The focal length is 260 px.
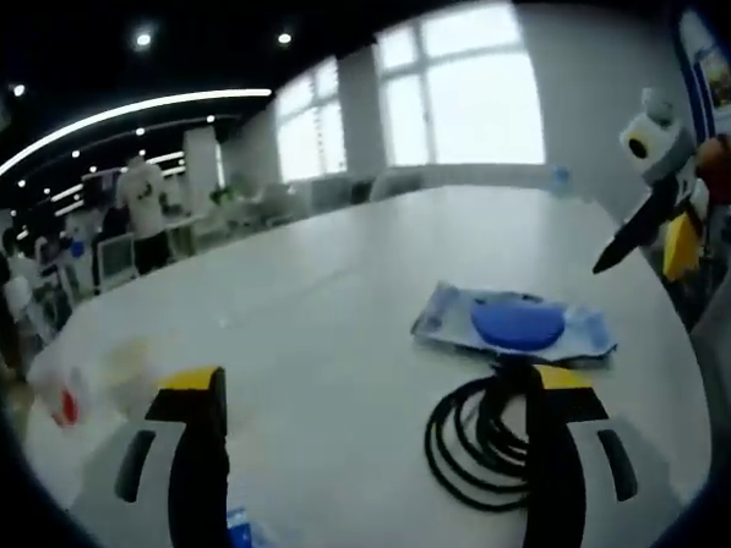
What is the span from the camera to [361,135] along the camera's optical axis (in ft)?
9.274

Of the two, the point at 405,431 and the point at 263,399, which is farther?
the point at 263,399

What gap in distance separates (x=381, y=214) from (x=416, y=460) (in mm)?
907

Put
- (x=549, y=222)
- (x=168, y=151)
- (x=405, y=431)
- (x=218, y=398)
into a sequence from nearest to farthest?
(x=218, y=398), (x=405, y=431), (x=549, y=222), (x=168, y=151)

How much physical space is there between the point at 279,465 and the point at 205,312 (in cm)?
31.8

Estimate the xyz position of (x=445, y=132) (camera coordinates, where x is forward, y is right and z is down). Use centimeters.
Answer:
(218.2, 77.2, -137.4)

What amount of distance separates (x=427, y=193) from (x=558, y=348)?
142.1 centimetres

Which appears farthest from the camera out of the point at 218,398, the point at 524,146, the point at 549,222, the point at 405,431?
the point at 524,146

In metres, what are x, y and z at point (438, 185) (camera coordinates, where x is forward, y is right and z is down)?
(2.452, 0.743, -0.895)

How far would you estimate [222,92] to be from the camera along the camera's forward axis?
9.149 ft

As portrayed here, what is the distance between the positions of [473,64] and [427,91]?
576 mm

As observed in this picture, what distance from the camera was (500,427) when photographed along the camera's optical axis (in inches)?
4.80

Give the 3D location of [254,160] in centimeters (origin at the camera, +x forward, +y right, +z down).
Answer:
(471.2, -235.5, -233.2)

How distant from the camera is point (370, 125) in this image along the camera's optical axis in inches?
105.98

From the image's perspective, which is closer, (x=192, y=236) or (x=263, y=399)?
(x=263, y=399)

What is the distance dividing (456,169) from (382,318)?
7.802 ft

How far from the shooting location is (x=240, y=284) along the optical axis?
469 mm

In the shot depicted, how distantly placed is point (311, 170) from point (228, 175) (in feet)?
11.038

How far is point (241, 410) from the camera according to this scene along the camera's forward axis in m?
0.189

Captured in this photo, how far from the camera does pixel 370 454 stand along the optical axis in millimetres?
147

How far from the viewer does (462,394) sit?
18.0 cm

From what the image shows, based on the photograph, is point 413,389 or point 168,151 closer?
point 413,389

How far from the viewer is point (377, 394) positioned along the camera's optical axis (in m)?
0.201
